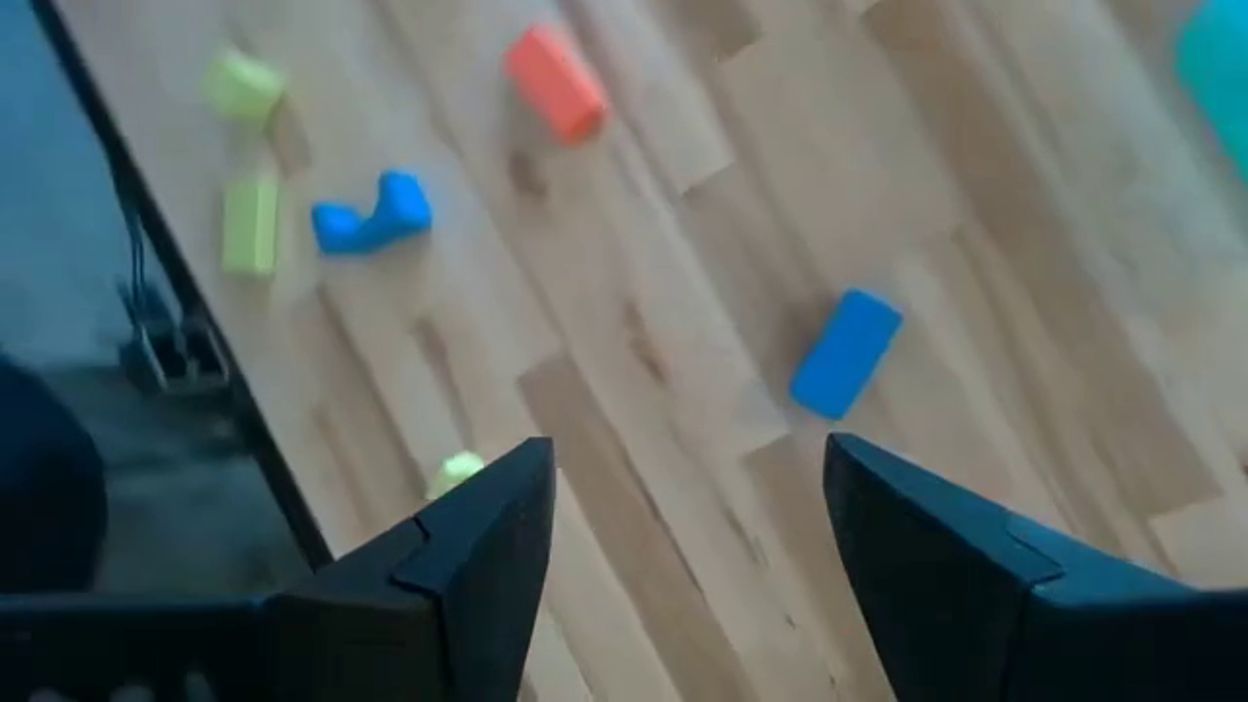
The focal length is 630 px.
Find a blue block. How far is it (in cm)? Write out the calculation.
Location: (845, 351)
Edges: (810, 410), (881, 295)
Size in the image = sqrt((881 - 810)^2 + (410 - 295)^2) = 135 px
Real size ≈ 6.6 cm
Distance from the camera = focal length * real size / size in the image = 630 * 6.6 / 135 = 30.8 cm
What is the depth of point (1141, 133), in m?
0.29
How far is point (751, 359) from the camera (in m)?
0.35
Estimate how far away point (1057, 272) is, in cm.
30.9
